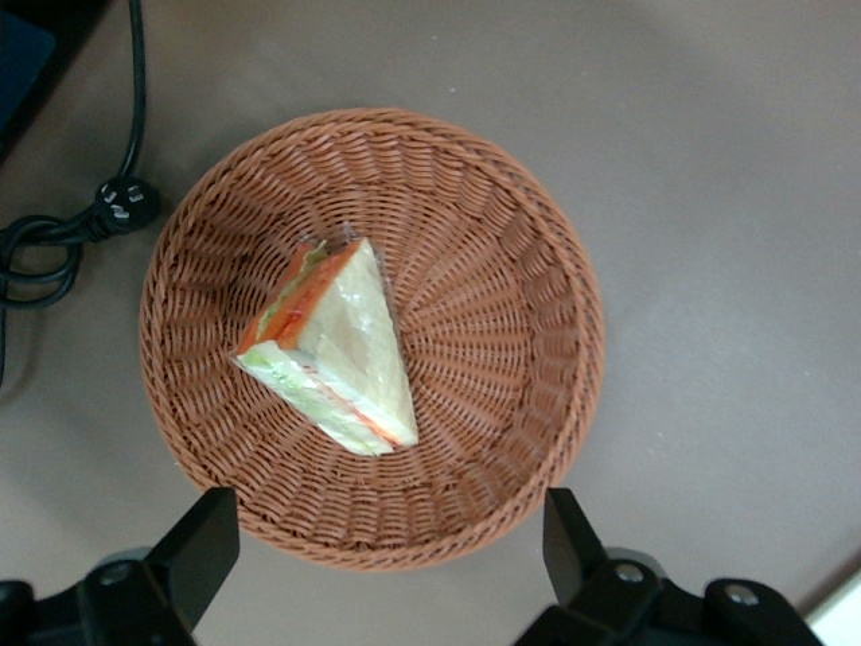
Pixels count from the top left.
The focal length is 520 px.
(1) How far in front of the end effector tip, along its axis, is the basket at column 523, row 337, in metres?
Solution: Approx. 0.201 metres
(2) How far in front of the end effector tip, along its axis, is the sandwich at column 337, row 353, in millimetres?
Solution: Approx. 111 millimetres
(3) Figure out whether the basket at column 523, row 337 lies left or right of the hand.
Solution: Right
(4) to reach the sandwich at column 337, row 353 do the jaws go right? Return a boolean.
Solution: False
